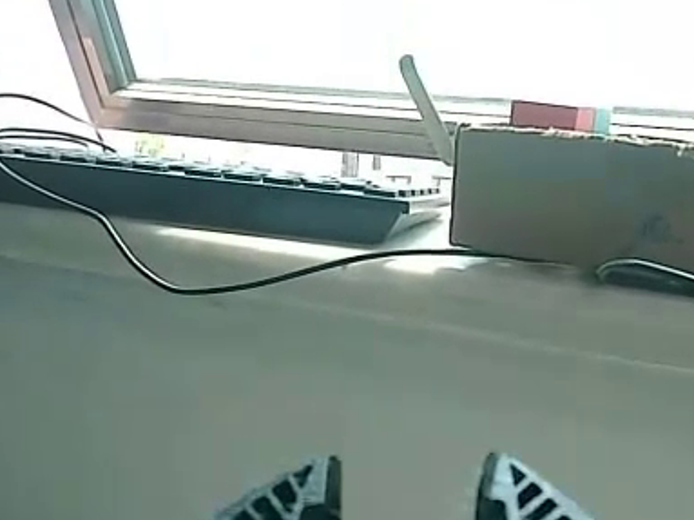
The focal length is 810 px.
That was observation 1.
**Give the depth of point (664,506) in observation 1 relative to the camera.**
In camera coordinates, point (664,506) in observation 1 has a depth of 13in.

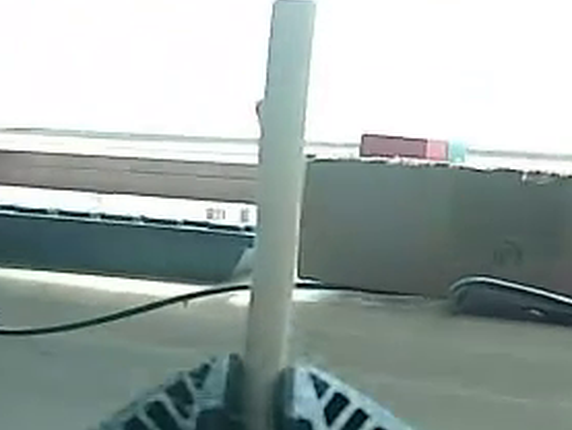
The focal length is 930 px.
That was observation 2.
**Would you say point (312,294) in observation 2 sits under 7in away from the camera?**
No

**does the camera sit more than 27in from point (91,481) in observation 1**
No

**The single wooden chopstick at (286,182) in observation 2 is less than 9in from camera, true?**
Yes

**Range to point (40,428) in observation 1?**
Point (40,428) in observation 1 appears at a camera distance of 19in.

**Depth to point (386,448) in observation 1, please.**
Relative to the camera, point (386,448) in observation 1 sits at a depth of 15in.

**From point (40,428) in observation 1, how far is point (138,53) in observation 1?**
Point (138,53) in observation 1 lies at a distance from point (40,428) in observation 1 of about 18in.

